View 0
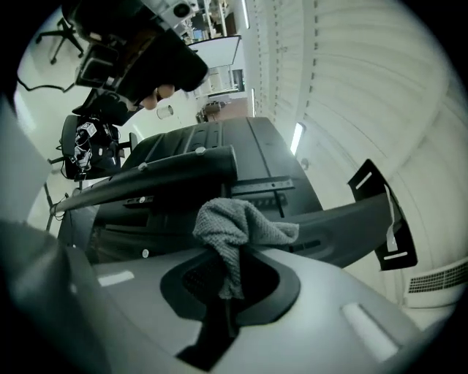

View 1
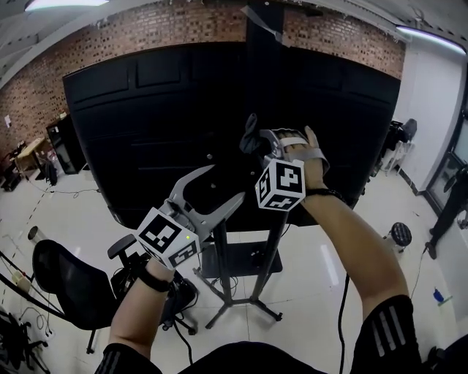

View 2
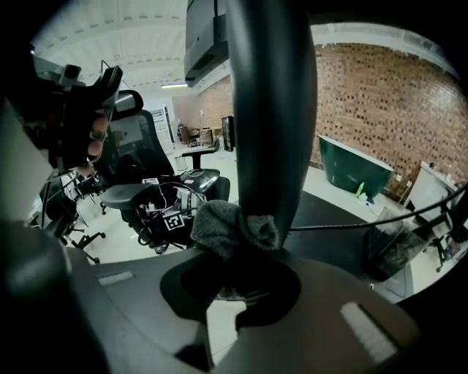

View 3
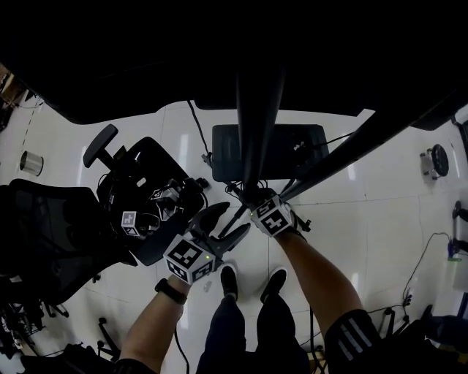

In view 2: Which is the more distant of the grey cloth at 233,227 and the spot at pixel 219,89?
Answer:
The spot at pixel 219,89
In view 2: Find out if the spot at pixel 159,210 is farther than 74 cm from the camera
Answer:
Nope
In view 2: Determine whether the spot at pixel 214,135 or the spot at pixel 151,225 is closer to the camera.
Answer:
The spot at pixel 151,225
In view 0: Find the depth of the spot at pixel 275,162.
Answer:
Roughly 31.4 cm
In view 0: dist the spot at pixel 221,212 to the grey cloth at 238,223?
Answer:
Roughly 1.7 cm
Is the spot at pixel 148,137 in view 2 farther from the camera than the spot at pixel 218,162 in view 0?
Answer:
Yep
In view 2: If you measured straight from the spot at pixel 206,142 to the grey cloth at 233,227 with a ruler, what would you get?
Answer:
Roughly 477.7 cm
